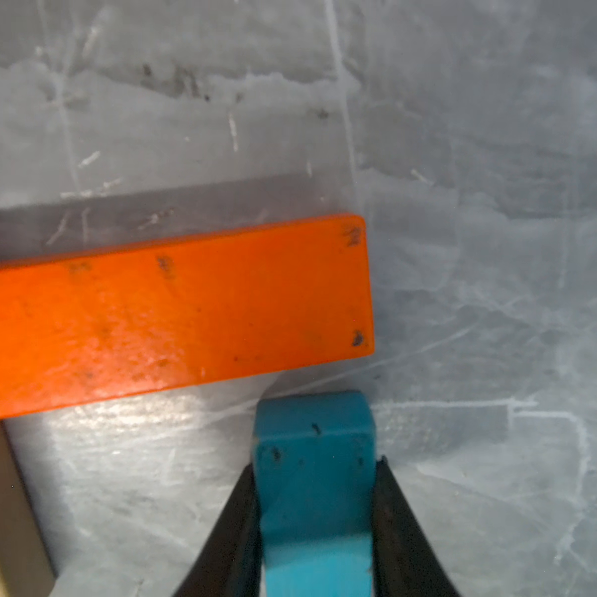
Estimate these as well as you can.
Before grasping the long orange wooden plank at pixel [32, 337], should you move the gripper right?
No.
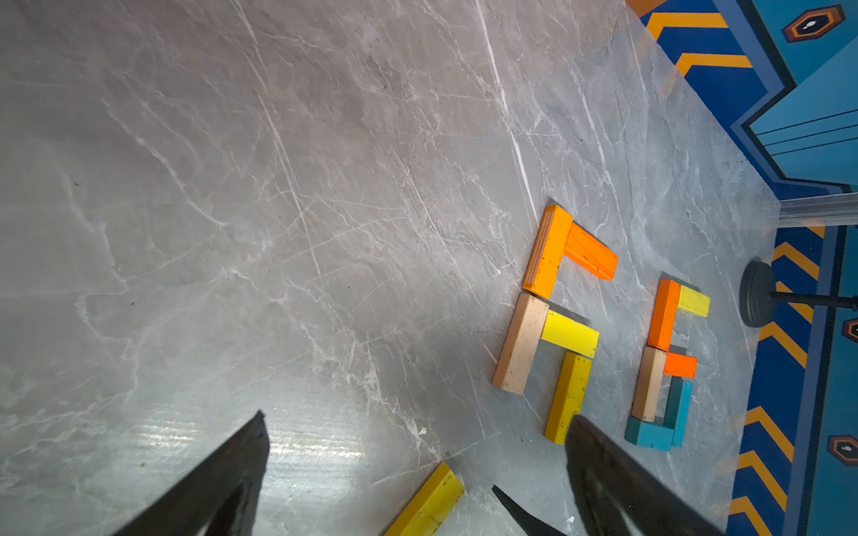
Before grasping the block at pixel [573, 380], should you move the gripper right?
Yes.
